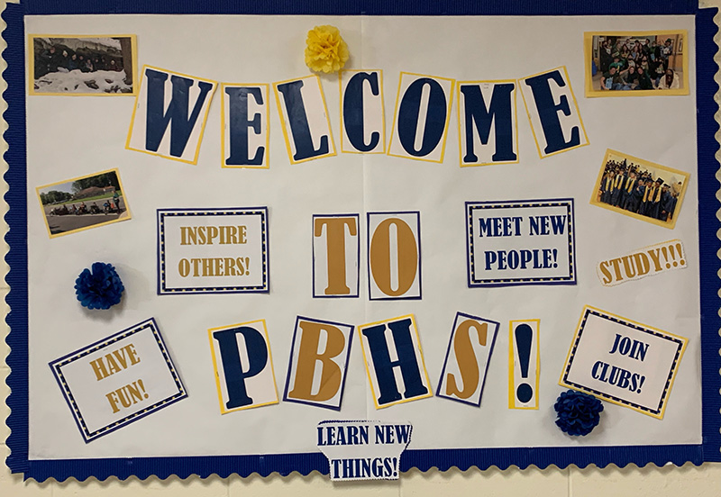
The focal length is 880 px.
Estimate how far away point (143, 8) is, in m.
2.267
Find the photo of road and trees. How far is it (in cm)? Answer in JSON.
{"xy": [83, 203], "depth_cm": 226.2}
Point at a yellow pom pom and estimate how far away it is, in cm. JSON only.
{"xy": [325, 49], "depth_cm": 221.7}
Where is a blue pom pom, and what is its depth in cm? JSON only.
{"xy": [99, 286], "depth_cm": 221.9}
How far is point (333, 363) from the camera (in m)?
2.279
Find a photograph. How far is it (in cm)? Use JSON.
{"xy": [83, 65], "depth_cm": 225.8}
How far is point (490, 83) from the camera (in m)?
2.293
